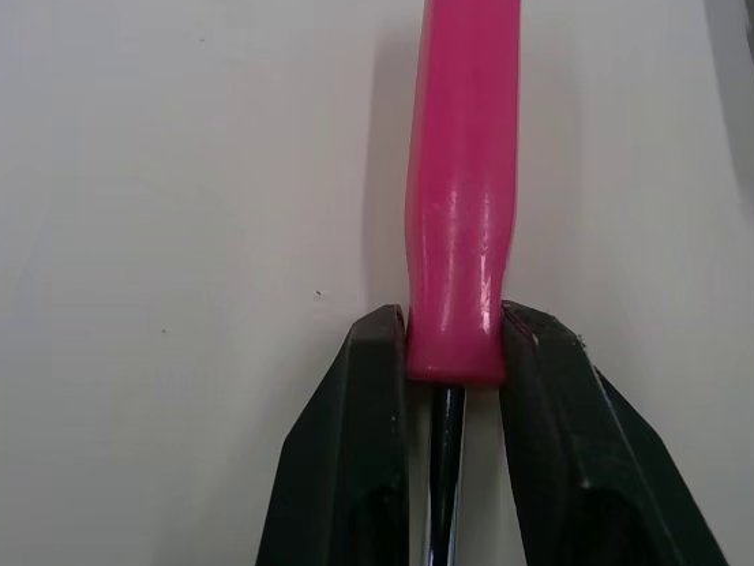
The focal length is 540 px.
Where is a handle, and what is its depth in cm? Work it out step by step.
Pixel: (462, 149)
Opposite edges: (409, 171), (515, 176)
Apparent size = sqrt((515 - 409)**2 + (176 - 171)**2) = 106 px
True size ~ 1.9 cm
Depth = focal length * true size / apparent size = 540 * 1.9 / 106 = 9.7 cm
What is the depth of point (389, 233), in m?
0.111
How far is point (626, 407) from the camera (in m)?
0.070
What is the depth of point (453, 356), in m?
0.085
